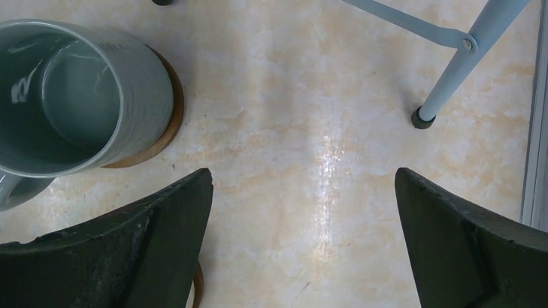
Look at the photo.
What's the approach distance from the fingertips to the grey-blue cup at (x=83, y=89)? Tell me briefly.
To be level with the grey-blue cup at (x=83, y=89), the gripper must still advance 0.111 m.
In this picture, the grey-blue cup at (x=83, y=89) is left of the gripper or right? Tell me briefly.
Relative to my fingers, the grey-blue cup at (x=83, y=89) is on my left.
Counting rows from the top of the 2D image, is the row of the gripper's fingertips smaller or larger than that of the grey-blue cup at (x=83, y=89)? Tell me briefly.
The row number is larger for the gripper's fingertips.
